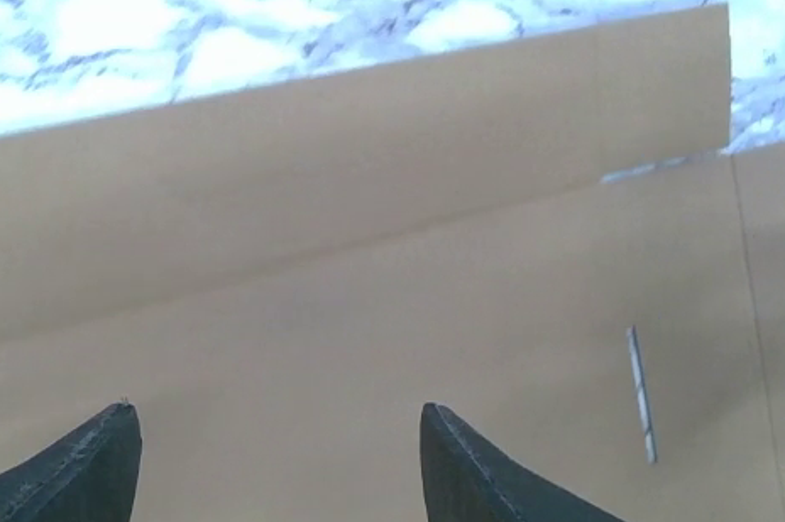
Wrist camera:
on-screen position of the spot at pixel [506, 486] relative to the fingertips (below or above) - below
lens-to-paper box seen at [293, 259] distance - 10.0 inches
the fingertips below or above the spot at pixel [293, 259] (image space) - below
